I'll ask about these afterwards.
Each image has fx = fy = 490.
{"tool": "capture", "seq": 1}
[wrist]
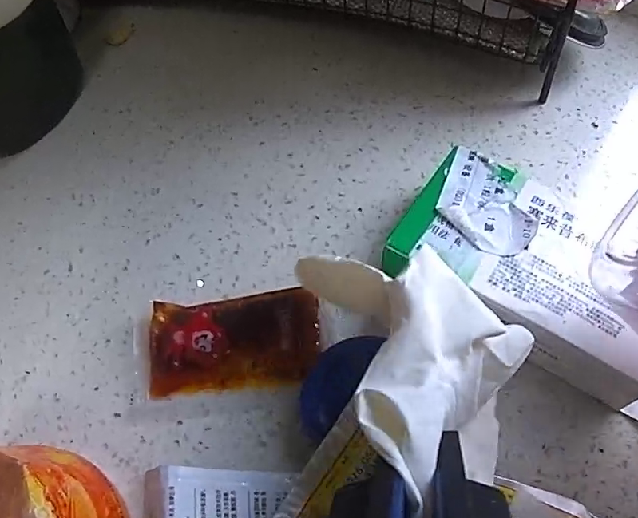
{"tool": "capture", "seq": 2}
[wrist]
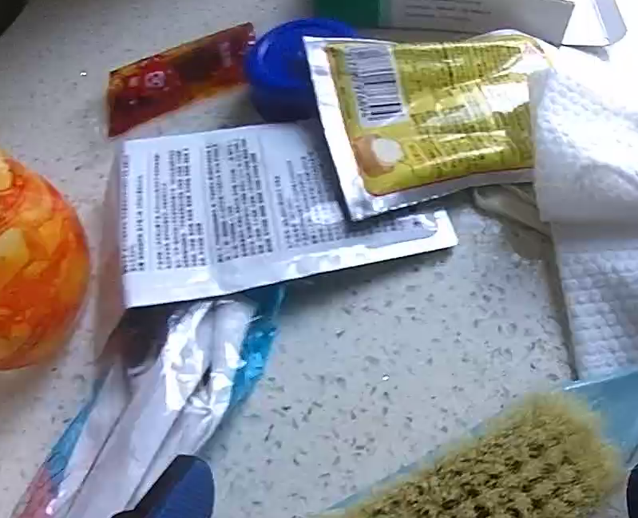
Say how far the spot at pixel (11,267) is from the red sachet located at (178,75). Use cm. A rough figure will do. About 11 cm.
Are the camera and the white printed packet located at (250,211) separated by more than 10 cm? Yes.
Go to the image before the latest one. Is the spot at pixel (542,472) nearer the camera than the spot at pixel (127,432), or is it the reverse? The spot at pixel (542,472).
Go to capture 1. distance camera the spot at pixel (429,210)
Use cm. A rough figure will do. About 17 cm.
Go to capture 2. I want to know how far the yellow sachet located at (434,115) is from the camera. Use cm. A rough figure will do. About 15 cm.
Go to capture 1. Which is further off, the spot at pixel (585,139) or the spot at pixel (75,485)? The spot at pixel (585,139).
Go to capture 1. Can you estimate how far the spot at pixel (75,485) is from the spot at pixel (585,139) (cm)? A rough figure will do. About 26 cm.
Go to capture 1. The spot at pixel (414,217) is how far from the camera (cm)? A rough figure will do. About 17 cm.
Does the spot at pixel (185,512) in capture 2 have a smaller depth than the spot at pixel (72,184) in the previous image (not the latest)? Yes.
